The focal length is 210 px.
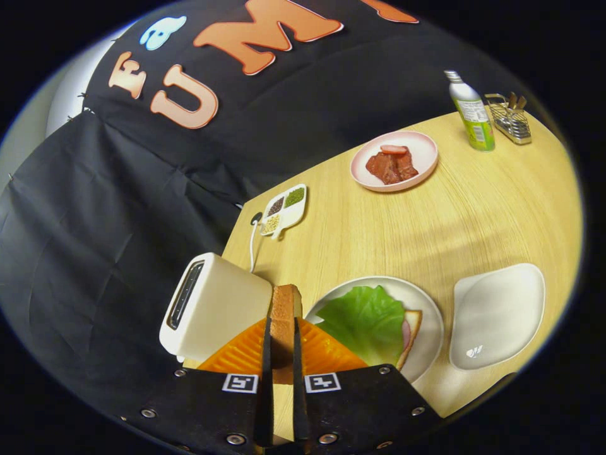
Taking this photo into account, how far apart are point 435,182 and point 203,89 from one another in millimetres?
778

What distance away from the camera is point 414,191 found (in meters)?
0.336

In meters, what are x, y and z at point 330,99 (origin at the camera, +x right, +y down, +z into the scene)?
(0.095, -0.447, 0.515)

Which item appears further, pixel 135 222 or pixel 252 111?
pixel 135 222

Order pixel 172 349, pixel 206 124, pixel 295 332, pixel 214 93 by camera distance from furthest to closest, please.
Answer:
pixel 206 124 > pixel 214 93 > pixel 172 349 > pixel 295 332

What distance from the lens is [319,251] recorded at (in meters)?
0.401

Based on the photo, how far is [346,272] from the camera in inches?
12.95

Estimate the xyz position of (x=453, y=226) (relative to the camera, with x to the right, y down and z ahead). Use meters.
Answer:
(0.224, -0.004, 0.248)

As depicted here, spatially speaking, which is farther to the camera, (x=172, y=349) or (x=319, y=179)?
(x=319, y=179)

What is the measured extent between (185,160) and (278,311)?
41.14 inches

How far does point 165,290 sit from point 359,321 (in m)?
0.877

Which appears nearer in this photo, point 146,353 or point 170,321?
point 170,321

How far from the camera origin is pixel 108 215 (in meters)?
0.635

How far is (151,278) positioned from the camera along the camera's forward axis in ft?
2.350

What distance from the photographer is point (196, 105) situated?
0.586m

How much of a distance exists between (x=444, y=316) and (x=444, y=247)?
0.110 meters

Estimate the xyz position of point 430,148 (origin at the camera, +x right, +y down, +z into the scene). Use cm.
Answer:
(26.5, -18.5, 33.8)

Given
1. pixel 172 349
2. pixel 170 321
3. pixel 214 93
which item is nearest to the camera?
pixel 172 349

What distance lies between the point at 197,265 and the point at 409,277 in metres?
0.339

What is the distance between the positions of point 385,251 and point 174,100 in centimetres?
92.8

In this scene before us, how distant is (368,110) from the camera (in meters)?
0.512

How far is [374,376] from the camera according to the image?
61mm

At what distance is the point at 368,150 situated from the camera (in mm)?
471
